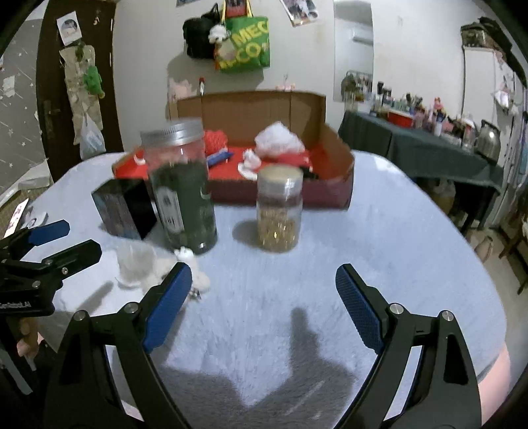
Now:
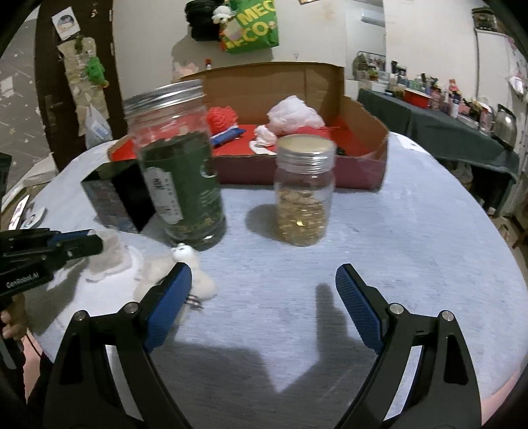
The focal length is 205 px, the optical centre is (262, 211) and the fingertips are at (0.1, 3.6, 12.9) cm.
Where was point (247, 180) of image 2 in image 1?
[234, 198]
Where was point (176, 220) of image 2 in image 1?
[178, 230]
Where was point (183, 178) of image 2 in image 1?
[186, 196]
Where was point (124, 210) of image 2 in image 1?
[131, 220]
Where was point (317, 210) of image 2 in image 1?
[290, 225]
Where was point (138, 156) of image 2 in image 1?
[148, 176]
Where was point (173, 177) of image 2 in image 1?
[178, 195]
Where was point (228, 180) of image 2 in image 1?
[219, 198]
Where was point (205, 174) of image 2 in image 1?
[203, 194]
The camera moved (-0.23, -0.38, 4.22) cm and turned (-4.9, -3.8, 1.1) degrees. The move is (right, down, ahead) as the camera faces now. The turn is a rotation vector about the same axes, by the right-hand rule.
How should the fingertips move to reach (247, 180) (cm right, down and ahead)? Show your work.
In image 1: (234, 198)
Lens distortion: small
Without the rotation = (234, 198) rotated by (4.9, 3.8, -1.1) degrees = (247, 181)
Parallax in y = 181 − 180 = 1 px, too small to triangulate
Depth by eye ≈ 22.0 cm
Right of the camera = (x − centre x) × depth / focal length = (247 − 262) × 22.0 / 205 = -1.6 cm
Down from the camera = (y − centre y) × depth / focal length = (180 − 211) × 22.0 / 205 = -3.3 cm
Offset = (right, down, depth) − fingertips = (-1.6, -3.3, 22.0) − (0.1, 3.6, 12.9) = (-1.7, -6.9, 9.1) cm
Between the fingers? no
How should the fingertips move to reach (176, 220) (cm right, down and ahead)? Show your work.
In image 1: (178, 230)
Lens distortion: small
Without the rotation = (178, 230) rotated by (4.9, 3.8, -1.1) degrees = (194, 214)
Parallax in x = 194 − 176 = 18 px
Pixels from centre = 194 − 262 = -68 px
Depth = (focal length × move right − pixels from centre × move ahead) / parallax = (205 × (-0.23) − (-68) × 4.22) / 18 = (-47.15 − (-286.96)) / 18 = 239.81 / 18 = 13.3 cm
Right of the camera ≈ -6.0 cm
Down from the camera ≈ 0.7 cm
Offset = (right, down, depth) − fingertips = (-6.0, 0.7, 13.3) − (0.1, 3.6, 12.9) = (-6.1, -2.9, 0.4) cm
Between the fingers? no
